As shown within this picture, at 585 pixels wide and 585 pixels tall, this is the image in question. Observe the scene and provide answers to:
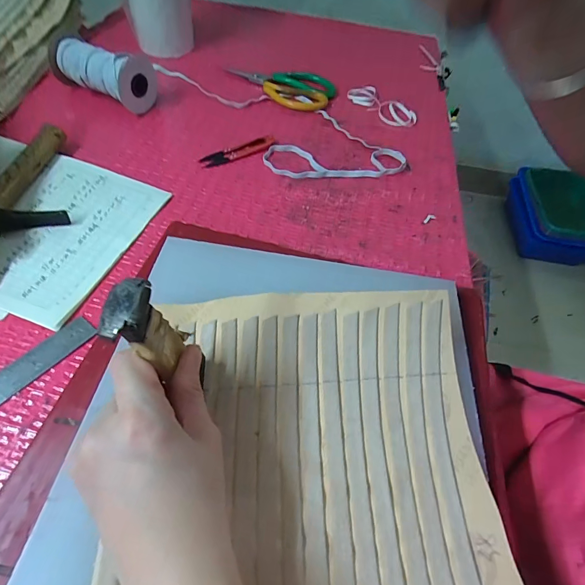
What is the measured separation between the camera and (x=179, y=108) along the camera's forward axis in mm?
508

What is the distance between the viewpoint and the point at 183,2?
58.9 centimetres

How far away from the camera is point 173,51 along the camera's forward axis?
66.2cm

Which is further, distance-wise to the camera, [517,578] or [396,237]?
[396,237]

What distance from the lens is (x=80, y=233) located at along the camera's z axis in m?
0.36

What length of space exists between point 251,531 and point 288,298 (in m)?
0.14

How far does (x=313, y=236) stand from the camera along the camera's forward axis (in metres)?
0.39

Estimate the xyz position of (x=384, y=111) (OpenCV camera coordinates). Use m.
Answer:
(0.133, -0.260, 0.521)

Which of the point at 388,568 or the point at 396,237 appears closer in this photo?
the point at 388,568

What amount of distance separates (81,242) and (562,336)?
1.50 metres

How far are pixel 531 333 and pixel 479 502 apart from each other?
1292 millimetres

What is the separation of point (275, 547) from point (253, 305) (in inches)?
5.83

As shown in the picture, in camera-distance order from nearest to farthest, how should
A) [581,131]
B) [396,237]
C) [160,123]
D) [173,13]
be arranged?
[581,131], [396,237], [160,123], [173,13]

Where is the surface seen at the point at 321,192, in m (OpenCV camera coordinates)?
(0.034, -0.118, 0.426)

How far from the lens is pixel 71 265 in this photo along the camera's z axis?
0.34 metres

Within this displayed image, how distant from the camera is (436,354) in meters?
0.26

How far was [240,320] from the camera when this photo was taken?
0.27 m

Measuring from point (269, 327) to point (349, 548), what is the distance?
5.53 inches

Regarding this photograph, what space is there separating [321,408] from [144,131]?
1.414ft

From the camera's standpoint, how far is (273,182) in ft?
1.43

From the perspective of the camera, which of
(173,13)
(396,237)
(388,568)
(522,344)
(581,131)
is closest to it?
(388,568)

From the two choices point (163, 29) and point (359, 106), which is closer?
point (359, 106)

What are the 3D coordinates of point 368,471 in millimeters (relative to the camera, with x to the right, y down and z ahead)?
(46, 110, 223)
